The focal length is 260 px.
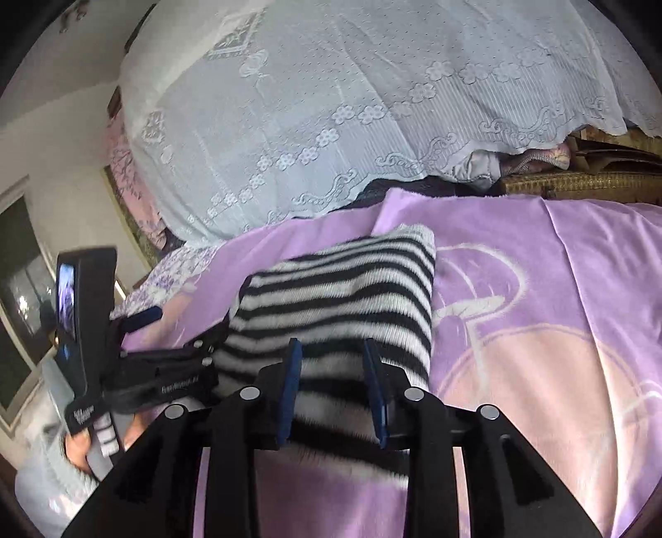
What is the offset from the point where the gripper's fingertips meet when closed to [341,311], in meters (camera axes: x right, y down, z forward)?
(0.005, -0.015, 0.053)

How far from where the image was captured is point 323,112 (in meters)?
0.446

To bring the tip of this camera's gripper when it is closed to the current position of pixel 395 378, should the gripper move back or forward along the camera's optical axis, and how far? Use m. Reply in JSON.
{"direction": "back", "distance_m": 0.037}

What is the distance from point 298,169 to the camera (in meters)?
0.545

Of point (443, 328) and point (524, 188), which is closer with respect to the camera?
point (443, 328)

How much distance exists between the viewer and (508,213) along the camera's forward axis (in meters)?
0.233

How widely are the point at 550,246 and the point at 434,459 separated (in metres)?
0.230

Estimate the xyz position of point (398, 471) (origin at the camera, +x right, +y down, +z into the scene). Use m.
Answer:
(0.033, 0.097, 0.101)

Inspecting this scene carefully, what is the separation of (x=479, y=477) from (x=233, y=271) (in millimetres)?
445

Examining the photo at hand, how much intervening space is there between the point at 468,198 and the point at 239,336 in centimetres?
33.3

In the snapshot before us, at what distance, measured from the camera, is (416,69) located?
31.7 centimetres

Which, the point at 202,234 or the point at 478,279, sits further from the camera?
the point at 202,234

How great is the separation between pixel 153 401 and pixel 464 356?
21.3cm

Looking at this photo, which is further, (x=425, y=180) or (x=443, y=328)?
(x=425, y=180)

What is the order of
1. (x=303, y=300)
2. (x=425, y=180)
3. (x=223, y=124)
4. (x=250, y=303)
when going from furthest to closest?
(x=223, y=124), (x=425, y=180), (x=250, y=303), (x=303, y=300)

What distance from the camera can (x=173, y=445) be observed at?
5.0 cm

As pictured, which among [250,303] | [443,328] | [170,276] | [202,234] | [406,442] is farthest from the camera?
[202,234]

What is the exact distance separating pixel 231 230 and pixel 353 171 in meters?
0.436

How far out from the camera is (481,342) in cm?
15.9

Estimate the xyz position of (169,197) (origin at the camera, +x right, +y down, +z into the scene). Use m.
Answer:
(-0.616, -0.315, 0.774)

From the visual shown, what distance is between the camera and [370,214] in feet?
1.361

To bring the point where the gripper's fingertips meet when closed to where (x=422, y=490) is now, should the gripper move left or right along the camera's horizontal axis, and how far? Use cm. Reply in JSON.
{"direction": "right", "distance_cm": 1.9}

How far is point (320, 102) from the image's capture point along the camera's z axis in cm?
43.5

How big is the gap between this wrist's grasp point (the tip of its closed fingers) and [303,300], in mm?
96

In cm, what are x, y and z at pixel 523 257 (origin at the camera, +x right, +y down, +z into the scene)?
(17.5, -2.2, 18.7)

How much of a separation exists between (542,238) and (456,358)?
150 mm

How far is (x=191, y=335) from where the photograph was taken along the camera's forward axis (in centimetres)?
31.6
